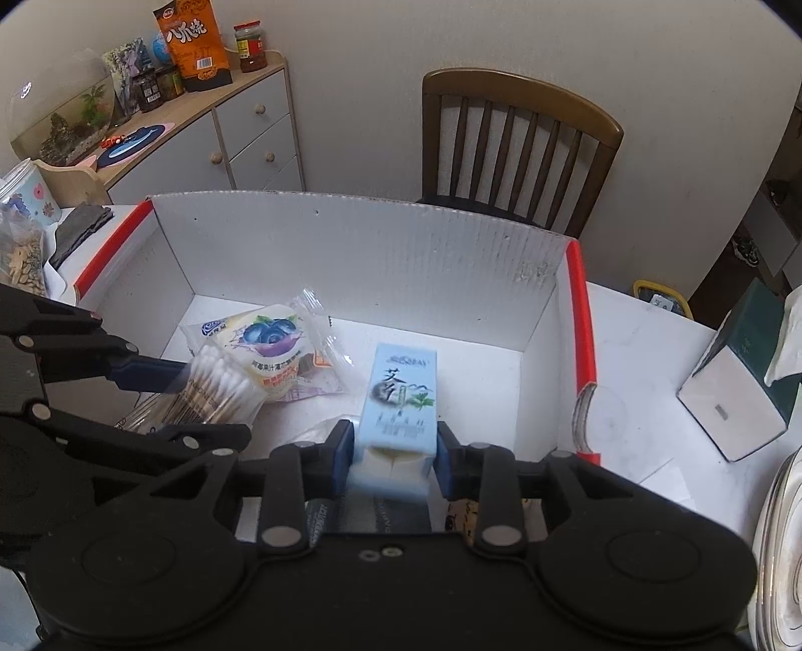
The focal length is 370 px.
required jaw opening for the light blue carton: 2.8 cm
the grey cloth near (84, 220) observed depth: 36.7 cm
